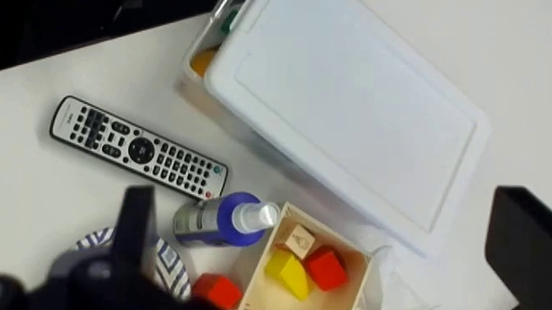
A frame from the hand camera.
Please tell me the depth of the spot at pixel [80, 108] as seen from the camera. That's 65 cm.
What depth does the camera see the spot at pixel [361, 124] at? It's roughly 71 cm from the lens.
How far is the spot at pixel [80, 108] from the spot at pixel [361, 124]? Close to 31 cm.
How far is the spot at pixel [192, 64] from me, looking through this camera? Around 64 cm.
How far does the spot at pixel [56, 120] lie from the point of view of this shot? It's roughly 64 cm from the lens.
How far back from the lens is the spot at pixel [377, 113]? Its depth is about 72 cm.
How far does the camera sit from the spot at pixel [329, 77]? It's roughly 69 cm from the lens.
